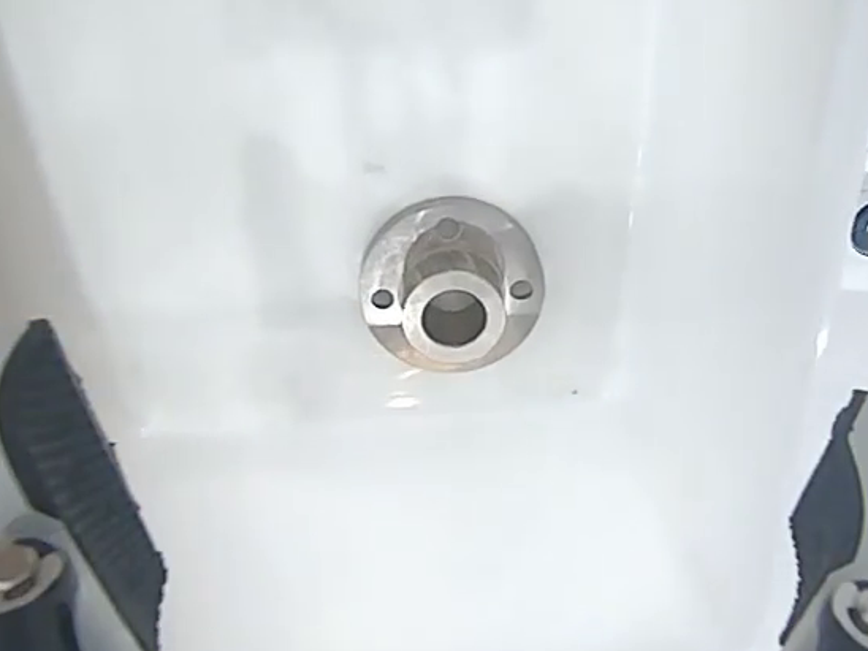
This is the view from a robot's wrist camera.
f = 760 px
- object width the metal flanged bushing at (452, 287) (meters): 0.056
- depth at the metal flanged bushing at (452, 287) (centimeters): 21.0
